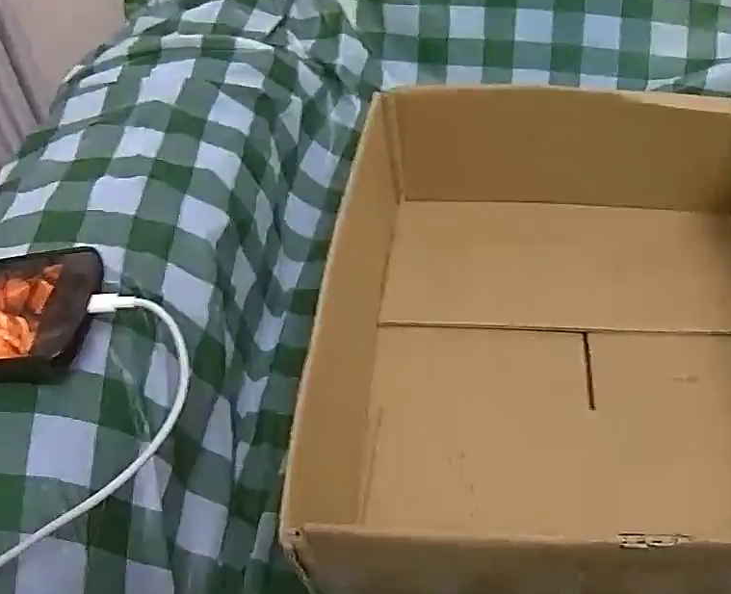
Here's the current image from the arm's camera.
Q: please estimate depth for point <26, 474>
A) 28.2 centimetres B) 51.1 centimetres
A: A)
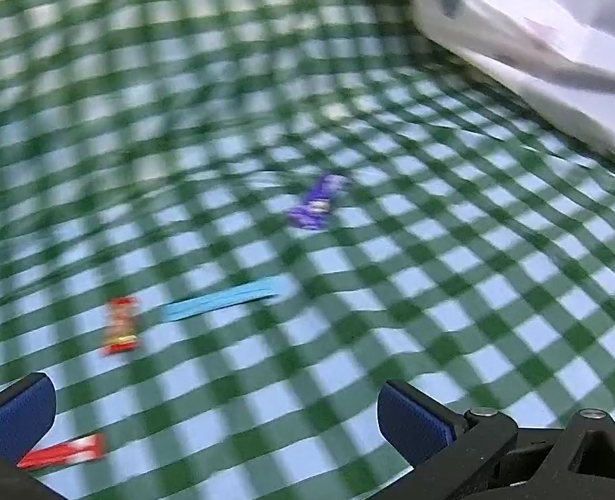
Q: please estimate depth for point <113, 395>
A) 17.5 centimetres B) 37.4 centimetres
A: B)
